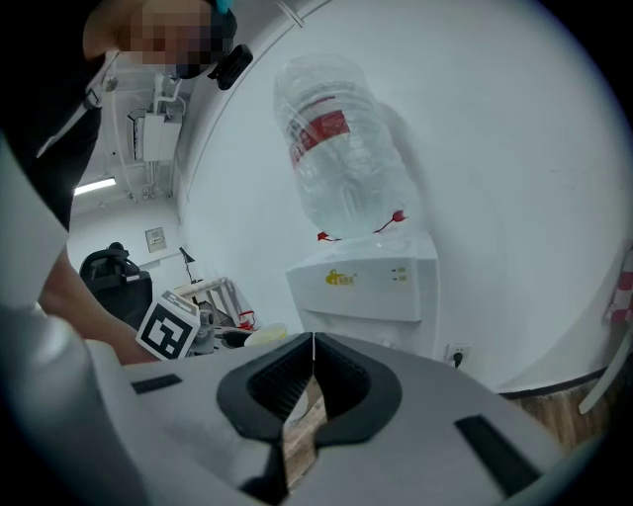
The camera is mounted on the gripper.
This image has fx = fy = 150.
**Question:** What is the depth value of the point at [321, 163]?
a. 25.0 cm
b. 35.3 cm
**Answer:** a. 25.0 cm

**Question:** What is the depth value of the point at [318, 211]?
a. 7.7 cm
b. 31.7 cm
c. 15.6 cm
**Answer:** b. 31.7 cm

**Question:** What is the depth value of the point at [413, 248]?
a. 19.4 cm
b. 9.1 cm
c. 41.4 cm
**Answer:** a. 19.4 cm

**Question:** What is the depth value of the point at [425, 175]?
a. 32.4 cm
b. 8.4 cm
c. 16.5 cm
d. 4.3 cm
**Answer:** a. 32.4 cm

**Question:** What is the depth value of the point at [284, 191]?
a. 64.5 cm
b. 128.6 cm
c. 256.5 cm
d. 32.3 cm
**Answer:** a. 64.5 cm

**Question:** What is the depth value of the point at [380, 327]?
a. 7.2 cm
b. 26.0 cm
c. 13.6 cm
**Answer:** b. 26.0 cm

